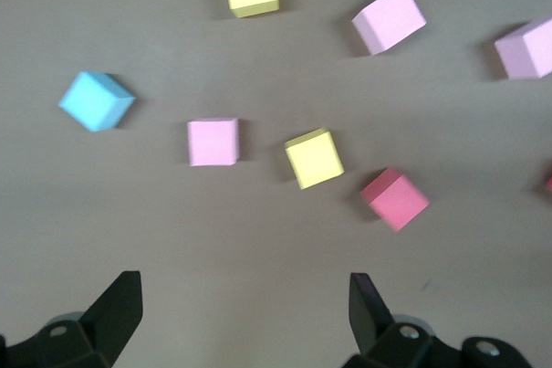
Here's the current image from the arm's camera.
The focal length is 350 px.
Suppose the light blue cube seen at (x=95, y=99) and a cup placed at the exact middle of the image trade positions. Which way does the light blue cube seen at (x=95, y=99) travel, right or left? Right
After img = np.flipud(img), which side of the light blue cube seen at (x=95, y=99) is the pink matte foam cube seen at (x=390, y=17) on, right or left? Right
